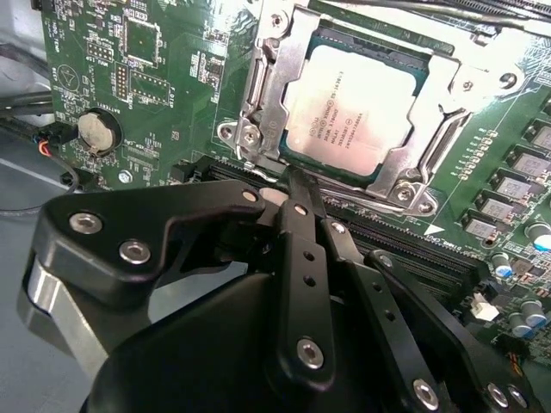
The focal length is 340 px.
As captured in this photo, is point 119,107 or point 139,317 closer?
point 139,317

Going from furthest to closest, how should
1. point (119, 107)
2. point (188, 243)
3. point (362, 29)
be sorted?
point (119, 107), point (362, 29), point (188, 243)

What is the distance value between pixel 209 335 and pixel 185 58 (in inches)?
4.80

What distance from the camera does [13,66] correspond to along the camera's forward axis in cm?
19.3

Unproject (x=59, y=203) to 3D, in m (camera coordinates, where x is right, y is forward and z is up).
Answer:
(-0.046, 0.072, 0.000)

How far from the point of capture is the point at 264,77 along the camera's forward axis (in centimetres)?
13.4

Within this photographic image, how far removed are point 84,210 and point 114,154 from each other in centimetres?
12.3

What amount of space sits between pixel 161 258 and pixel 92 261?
13mm

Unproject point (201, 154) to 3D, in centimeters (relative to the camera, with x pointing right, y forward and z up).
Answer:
(-3.6, 16.9, 2.5)

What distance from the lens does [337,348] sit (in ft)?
0.253

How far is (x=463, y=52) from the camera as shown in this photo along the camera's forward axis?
0.114m

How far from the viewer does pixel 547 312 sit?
160 millimetres

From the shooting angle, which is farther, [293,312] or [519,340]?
[519,340]

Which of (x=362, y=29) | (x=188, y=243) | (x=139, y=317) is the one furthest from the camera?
(x=362, y=29)

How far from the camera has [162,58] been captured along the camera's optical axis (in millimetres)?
148

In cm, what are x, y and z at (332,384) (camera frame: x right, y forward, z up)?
(1.2, 6.7, -3.6)

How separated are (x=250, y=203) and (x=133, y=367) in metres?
0.062

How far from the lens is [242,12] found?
0.129 meters

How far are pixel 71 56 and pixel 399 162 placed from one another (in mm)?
158

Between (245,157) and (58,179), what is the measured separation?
12.0 centimetres

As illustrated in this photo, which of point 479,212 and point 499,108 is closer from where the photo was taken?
point 499,108

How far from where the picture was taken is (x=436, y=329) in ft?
0.310

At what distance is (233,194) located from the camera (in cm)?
10.7
